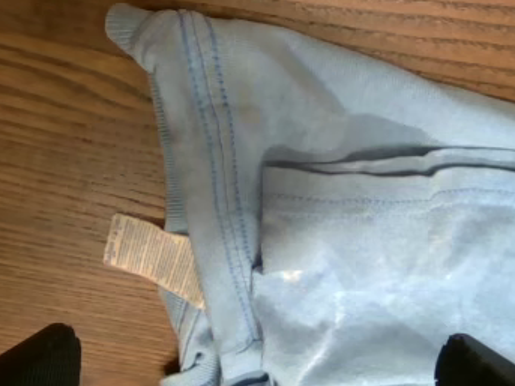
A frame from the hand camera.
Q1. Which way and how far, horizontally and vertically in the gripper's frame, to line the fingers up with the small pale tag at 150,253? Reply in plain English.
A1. Go 0.046 m left and 0.046 m down.

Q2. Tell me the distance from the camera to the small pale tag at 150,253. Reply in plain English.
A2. Close to 0.206 m.

